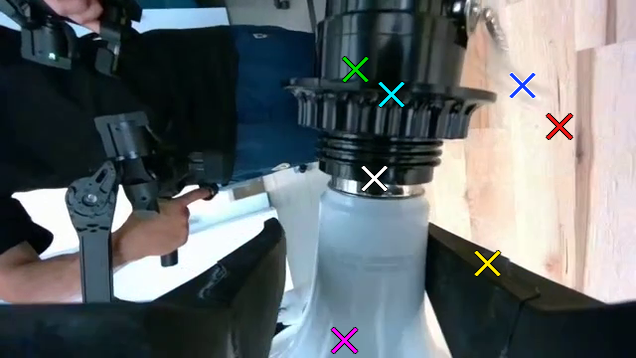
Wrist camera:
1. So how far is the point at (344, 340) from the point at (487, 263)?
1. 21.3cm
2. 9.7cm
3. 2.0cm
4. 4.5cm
4. 4.5cm
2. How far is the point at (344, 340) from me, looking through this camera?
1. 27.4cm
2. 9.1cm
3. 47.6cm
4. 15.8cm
2. 9.1cm
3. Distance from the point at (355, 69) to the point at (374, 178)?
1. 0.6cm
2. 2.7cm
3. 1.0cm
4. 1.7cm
2. 2.7cm
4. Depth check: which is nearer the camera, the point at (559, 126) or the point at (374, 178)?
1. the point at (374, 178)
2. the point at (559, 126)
1. the point at (374, 178)
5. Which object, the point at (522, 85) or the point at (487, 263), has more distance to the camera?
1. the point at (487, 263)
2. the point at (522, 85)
2. the point at (522, 85)
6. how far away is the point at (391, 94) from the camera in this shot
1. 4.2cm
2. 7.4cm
2. 7.4cm
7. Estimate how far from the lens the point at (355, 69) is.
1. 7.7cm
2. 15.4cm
1. 7.7cm
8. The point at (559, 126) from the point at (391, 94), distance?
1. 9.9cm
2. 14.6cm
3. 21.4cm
3. 21.4cm
